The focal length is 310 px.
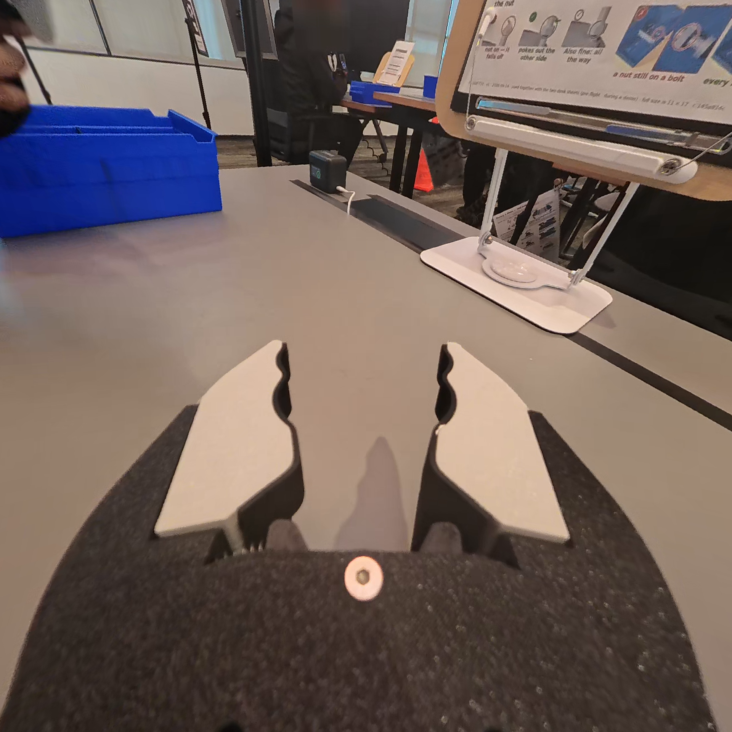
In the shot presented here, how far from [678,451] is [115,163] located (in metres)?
0.653

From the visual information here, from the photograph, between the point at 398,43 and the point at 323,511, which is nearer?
the point at 323,511

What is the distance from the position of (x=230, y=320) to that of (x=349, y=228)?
289 mm

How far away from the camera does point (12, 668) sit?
0.409ft

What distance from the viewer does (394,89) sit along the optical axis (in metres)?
2.149

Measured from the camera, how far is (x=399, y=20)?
3.732 m

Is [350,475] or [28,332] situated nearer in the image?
[350,475]

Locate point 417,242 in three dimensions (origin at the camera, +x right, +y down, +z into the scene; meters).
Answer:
(0.082, -0.195, 0.485)

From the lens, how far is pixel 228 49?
4.023 meters

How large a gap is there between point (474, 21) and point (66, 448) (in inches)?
20.57

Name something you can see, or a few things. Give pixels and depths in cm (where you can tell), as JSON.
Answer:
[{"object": "blue bin", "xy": [107, 170], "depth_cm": 38.2}, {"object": "white cable", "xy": [351, 196]}, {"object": "stand", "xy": [515, 285], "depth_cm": 39.6}, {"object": "table", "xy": [237, 285], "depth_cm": 34.5}]

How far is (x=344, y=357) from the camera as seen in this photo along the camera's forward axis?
27.8cm

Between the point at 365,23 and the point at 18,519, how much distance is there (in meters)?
5.236

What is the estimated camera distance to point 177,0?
351.0 centimetres

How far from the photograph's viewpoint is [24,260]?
1.110 ft

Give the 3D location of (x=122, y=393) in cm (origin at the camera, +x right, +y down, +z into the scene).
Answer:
(-18.0, 2.0, 22.7)

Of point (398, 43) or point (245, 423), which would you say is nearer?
point (245, 423)

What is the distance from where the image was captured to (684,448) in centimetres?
24.2
